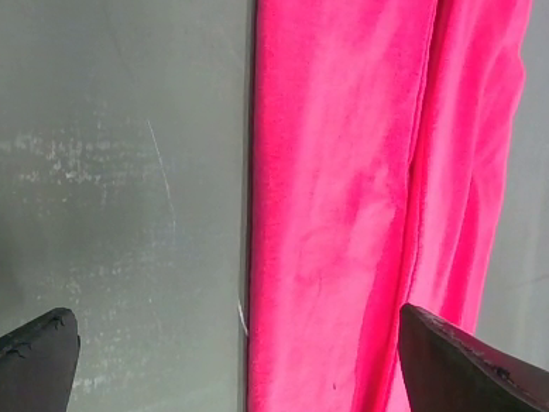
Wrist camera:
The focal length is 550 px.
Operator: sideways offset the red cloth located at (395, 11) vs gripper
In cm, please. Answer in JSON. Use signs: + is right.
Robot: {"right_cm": 7}
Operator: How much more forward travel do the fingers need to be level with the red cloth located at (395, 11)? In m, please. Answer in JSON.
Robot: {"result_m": 0.15}
